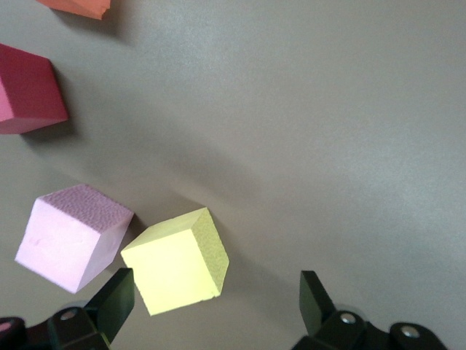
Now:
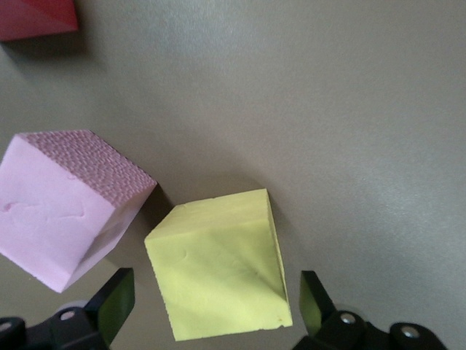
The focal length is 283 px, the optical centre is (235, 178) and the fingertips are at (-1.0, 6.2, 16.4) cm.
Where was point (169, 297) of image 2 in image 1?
[142, 286]
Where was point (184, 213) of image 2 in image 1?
[151, 231]
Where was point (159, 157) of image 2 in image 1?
[132, 195]
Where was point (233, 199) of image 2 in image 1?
[183, 217]
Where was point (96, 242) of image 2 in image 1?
[93, 257]
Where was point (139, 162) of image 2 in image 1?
[120, 200]
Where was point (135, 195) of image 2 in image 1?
[116, 224]
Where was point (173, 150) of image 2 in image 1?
[141, 189]
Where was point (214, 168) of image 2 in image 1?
[171, 197]
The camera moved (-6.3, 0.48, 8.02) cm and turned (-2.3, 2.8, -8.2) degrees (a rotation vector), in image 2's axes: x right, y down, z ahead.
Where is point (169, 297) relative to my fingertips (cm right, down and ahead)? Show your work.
In image 1: (142, 286)
Lens distortion: small
Corrected for the turn = (142, 286) rotated by (2.3, -2.8, 8.2) degrees = (114, 260)
Disparity in x = 114 - 169 = -55 px
Pixels from centre = 114 - 235 = -121 px
Depth = (focal length * move right - pixels from centre * move ahead) / disparity = (283 * (-6.3) - (-121) * 8.02) / (-55) = (-1782.9 - (-970.42)) / (-55) = -812.48 / (-55) = 14.8 cm
Right of the camera = (x - centre x) * depth / focal length = (169 - 235) * 14.8 / 283 = -3.5 cm
Down from the camera = (y - centre y) * depth / focal length = (297 - 178) * 14.8 / 283 = 6.2 cm
From the fingertips = (right, down, depth) - fingertips = (-3.5, 6.2, 14.8) - (-1.0, 6.2, 16.4) = (-2.5, 0.0, -1.6) cm
Between the fingers? maybe
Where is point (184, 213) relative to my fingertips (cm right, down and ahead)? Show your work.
In image 1: (151, 231)
Lens distortion: small
Corrected for the turn = (151, 231) rotated by (2.3, -2.8, 8.2) degrees = (130, 207)
Disparity in x = 130 - 184 = -54 px
Pixels from centre = 130 - 235 = -105 px
Depth = (focal length * move right - pixels from centre * move ahead) / disparity = (283 * (-6.3) - (-105) * 8.02) / (-54) = (-1782.9 - (-842.1)) / (-54) = -940.8 / (-54) = 17.4 cm
Right of the camera = (x - centre x) * depth / focal length = (184 - 235) * 17.4 / 283 = -3.1 cm
Down from the camera = (y - centre y) * depth / focal length = (213 - 178) * 17.4 / 283 = 2.2 cm
From the fingertips = (right, down, depth) - fingertips = (-3.1, 2.2, 17.4) - (-1.0, 6.2, 16.4) = (-2.1, -4.0, 1.0) cm
Between the fingers? no
